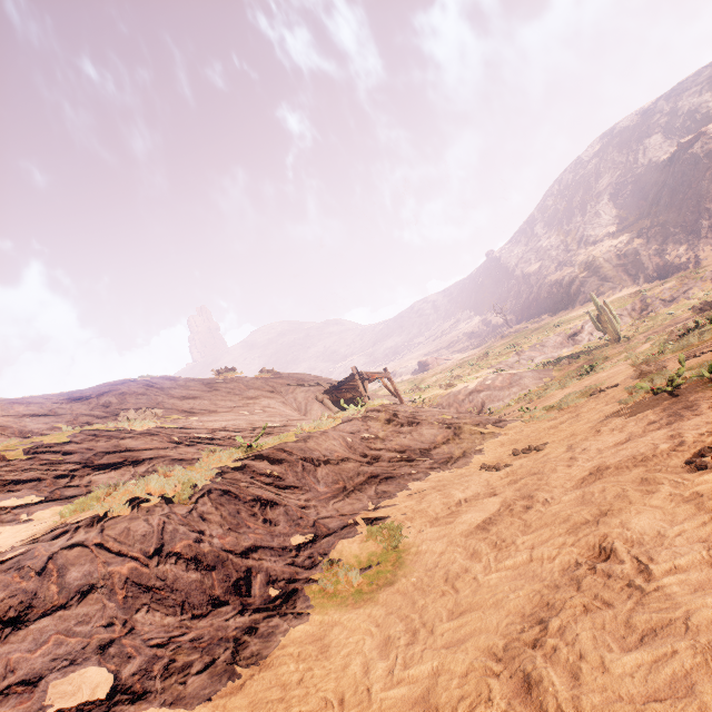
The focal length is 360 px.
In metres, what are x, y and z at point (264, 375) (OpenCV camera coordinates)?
(-5.64, 1.20, 21.86)

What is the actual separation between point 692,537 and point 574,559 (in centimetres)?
83

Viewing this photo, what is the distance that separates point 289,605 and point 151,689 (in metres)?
1.39

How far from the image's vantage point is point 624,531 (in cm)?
306

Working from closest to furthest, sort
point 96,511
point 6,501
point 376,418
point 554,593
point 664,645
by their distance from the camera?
point 664,645 < point 554,593 < point 96,511 < point 6,501 < point 376,418

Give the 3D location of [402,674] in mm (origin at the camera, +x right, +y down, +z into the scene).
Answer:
(335, 2313, 2584)

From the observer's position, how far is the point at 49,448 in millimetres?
7902

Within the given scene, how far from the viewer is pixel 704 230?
144ft

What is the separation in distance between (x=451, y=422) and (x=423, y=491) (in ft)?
14.3

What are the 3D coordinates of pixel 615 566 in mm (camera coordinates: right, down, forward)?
(1927, 1564, 2641)

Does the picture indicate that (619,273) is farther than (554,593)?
Yes

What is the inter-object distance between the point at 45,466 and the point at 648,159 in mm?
95105

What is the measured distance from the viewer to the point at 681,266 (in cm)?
4244

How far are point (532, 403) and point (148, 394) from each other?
652 inches

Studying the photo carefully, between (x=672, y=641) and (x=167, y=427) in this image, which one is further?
(x=167, y=427)

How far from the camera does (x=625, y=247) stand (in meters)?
55.2

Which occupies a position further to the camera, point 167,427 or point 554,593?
point 167,427

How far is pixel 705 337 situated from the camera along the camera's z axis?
36.4 ft

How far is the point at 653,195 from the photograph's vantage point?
59.2 meters

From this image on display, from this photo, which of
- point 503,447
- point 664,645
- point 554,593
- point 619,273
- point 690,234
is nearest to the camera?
point 664,645

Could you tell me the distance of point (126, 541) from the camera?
4.23 metres

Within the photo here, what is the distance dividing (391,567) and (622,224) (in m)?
82.0

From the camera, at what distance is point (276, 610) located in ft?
12.8
